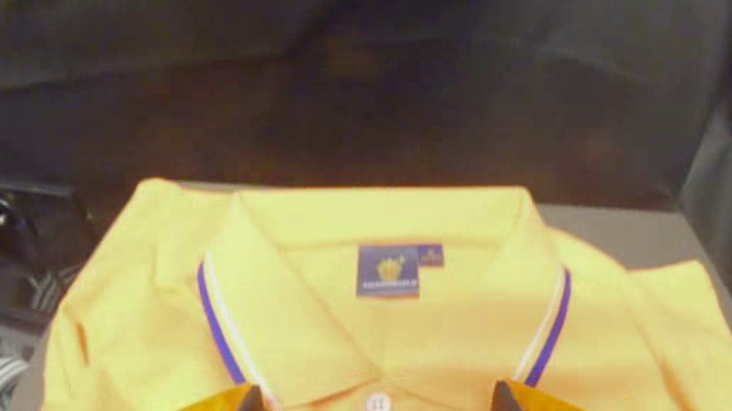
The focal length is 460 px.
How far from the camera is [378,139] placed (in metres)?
0.638

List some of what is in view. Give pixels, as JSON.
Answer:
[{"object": "grey table", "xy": [630, 235]}, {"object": "folded yellow polo shirt", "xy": [390, 335]}]

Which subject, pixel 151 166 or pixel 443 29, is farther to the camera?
pixel 151 166

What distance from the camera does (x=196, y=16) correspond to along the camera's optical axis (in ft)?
1.603

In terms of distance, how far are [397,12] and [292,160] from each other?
290 millimetres

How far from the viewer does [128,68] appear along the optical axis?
0.530 metres

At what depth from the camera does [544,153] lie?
1.924ft

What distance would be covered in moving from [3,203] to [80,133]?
36.1 centimetres

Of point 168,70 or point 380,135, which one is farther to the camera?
point 380,135

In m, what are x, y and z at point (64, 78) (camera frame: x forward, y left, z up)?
(0.525, 0.435, 0.209)

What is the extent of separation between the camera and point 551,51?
495mm

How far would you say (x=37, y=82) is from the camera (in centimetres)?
52.2

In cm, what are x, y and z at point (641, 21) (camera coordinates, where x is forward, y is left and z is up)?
(42.3, -32.1, 25.1)

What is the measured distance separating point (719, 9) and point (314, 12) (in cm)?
50.0

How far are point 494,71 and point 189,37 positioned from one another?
0.388 meters

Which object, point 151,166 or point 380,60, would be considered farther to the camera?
point 151,166

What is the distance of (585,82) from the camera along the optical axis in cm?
50.3

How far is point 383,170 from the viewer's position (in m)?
0.674
